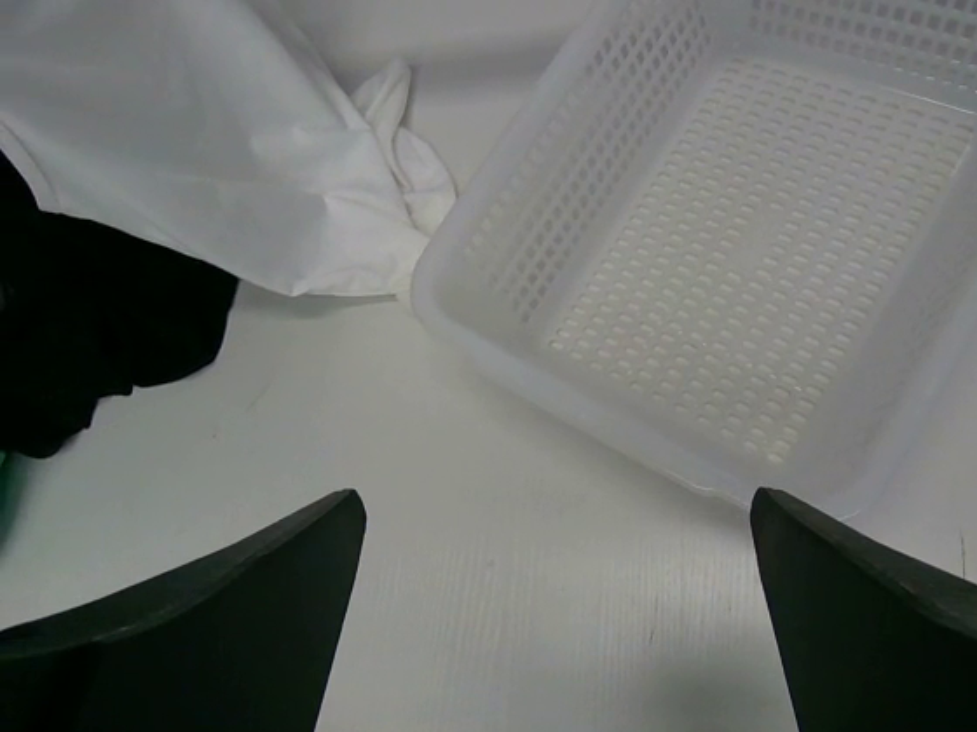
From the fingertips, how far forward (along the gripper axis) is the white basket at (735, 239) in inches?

11.8 inches

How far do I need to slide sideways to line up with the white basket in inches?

right: 4.6 inches

